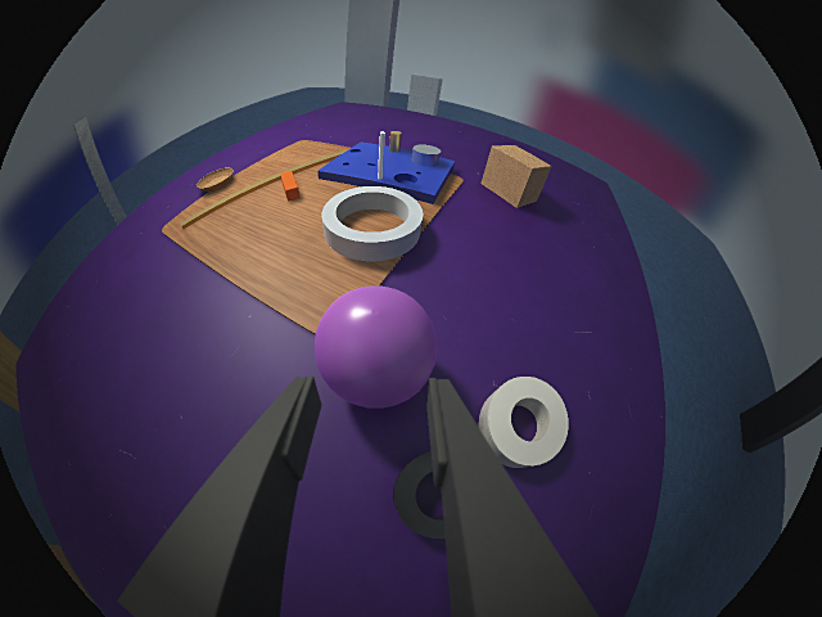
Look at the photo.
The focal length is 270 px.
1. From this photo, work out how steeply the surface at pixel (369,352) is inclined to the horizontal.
about 34°
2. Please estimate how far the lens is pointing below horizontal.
about 54°
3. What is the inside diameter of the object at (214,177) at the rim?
about 6.4 centimeters
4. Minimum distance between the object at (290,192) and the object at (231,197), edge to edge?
about 1.5 centimeters
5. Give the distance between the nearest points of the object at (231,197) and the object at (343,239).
about 13.9 centimeters
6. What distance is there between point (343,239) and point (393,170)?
about 17.5 centimeters
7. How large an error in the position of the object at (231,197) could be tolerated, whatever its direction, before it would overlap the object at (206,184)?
about 4.6 centimeters
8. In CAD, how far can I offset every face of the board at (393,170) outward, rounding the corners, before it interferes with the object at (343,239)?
about 2.7 centimeters
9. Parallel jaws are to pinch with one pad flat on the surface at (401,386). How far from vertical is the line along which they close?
about 67°
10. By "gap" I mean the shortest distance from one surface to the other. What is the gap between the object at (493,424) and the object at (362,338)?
about 4.7 centimeters
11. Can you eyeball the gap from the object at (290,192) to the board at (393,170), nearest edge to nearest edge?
about 3.5 centimeters
